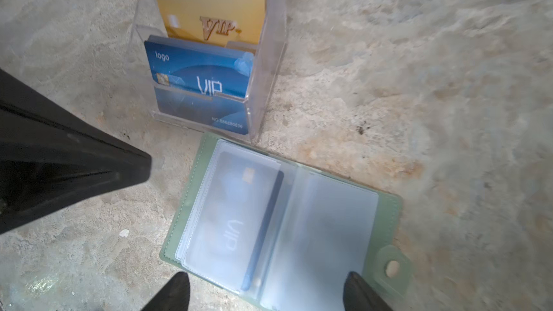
Hey, can you tell whether the gripper is left or right of the blue VIP card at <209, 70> in this picture? Answer: right
which direction should the gripper slide sideways so it gets farther from the mint-green card holder at <274, 228>? Answer: left
in the photo, does the mint-green card holder at <274, 228> have to go down or up to get to the blue VIP card? Answer: up
